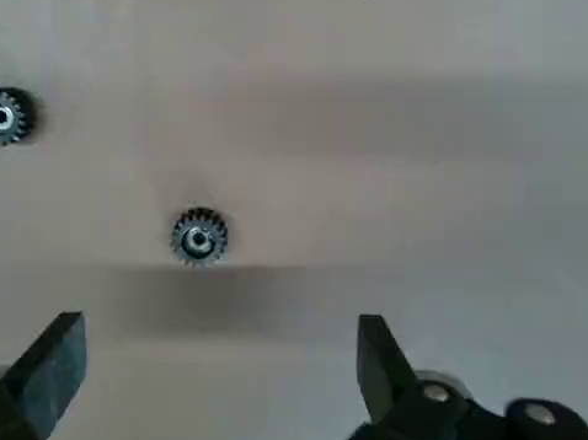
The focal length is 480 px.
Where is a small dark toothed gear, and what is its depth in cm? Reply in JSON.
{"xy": [199, 240], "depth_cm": 18.6}
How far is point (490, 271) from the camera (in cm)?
19.4
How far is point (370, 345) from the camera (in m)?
0.122
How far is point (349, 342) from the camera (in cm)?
20.1
